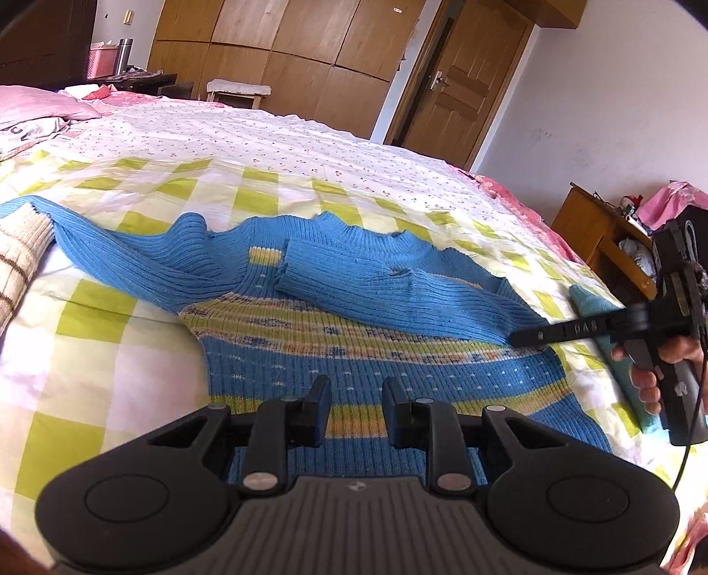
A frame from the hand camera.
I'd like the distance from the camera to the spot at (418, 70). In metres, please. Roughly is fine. 2.2 meters
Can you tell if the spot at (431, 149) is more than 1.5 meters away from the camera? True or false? True
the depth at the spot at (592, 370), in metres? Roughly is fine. 0.4 meters
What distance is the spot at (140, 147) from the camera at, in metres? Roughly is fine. 0.5 meters
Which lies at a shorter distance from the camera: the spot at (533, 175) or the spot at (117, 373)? The spot at (117, 373)
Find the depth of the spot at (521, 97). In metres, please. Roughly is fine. 2.4 meters
